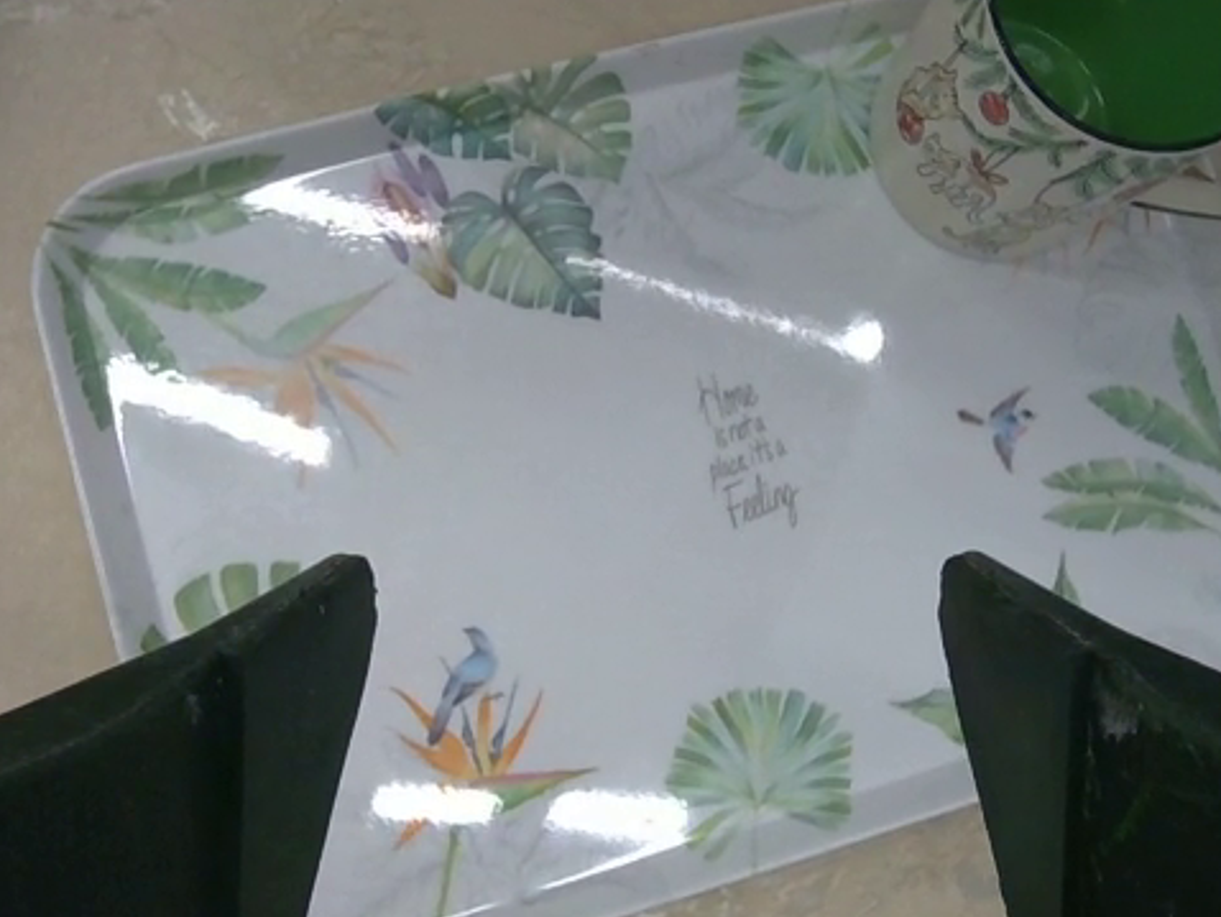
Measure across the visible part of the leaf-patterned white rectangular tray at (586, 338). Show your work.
Physical size ≈ 30.7 cm
Edges: (564, 65), (801, 855)
Size in the image = √((801 - 564)² + (855 - 65)²) = 825 px
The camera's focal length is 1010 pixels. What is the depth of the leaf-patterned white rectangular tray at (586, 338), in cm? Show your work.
Depth = focal length × physical size / size in the image = 1010 × 30.7 / 825 = 37.6 cm
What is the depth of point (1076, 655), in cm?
10.2
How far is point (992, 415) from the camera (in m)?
0.395
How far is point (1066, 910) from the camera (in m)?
0.104
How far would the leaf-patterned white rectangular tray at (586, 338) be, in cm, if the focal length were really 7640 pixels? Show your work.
Depth = focal length × physical size / size in the image = 7640 × 30.7 / 825 = 284.3 cm
